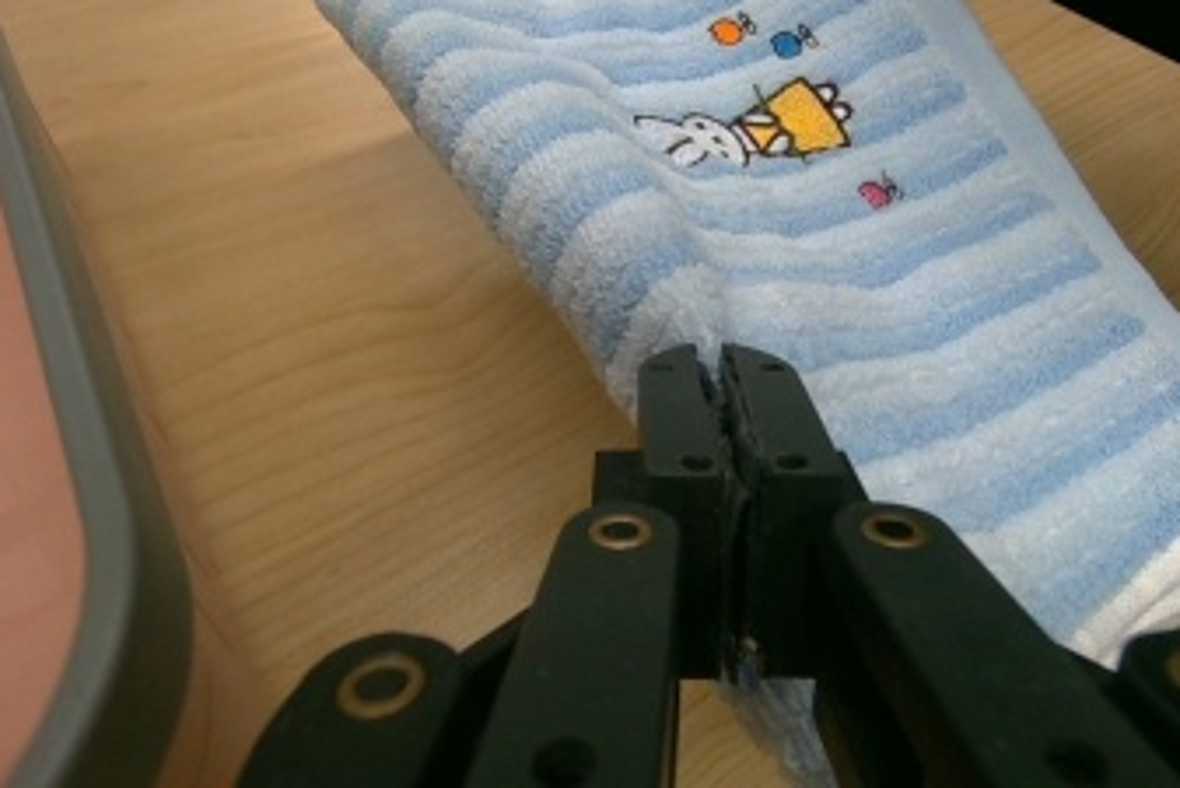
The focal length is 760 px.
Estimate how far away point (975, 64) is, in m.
0.19
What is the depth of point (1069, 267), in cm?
17.6
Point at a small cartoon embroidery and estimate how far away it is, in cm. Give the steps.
Location: (793, 127)
Edge pixels: (667, 150), (848, 105)
Size in pixels = √((848 − 667)² + (150 − 105)²) = 187 px
Actual size ≈ 4.9 cm
Distance from the camera = focal length × actual size / size in pixels = 760 × 4.9 / 187 = 19.9 cm
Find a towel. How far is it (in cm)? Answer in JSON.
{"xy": [730, 124], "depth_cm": 19.3}
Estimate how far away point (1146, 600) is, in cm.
13.8
